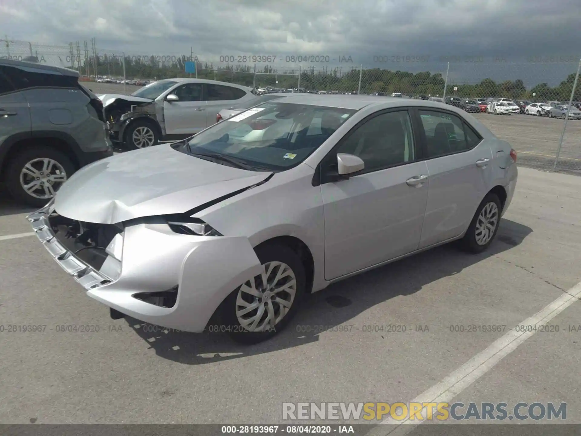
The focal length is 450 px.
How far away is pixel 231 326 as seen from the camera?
3.00m

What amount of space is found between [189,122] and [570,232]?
823 centimetres

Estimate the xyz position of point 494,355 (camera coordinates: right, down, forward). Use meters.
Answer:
(1.50, 1.02, 3.33)

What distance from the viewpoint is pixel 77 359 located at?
2932 millimetres

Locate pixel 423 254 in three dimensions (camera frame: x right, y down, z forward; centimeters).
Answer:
(154, 42, 523)

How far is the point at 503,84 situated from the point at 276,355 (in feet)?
46.5

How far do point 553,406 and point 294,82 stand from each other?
17.8m

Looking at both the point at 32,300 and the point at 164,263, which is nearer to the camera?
the point at 164,263

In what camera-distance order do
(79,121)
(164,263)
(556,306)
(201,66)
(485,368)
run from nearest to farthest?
(164,263) < (485,368) < (556,306) < (79,121) < (201,66)

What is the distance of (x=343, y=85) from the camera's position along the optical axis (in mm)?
17828

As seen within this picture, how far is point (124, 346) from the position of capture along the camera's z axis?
3.09 metres

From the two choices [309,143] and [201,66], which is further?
[201,66]

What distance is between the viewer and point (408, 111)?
4238 millimetres

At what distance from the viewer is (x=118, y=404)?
257 cm

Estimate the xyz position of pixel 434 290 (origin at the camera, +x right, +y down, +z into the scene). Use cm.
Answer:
(137, 69, 430)

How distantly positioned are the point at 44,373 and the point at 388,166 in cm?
297

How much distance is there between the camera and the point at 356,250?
3.66 meters

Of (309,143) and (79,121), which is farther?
(79,121)

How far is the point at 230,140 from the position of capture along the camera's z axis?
4102 millimetres

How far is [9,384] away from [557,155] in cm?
1149

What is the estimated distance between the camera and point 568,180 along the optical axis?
987 cm

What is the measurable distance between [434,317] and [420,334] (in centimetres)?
35

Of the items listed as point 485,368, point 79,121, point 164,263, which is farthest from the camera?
point 79,121
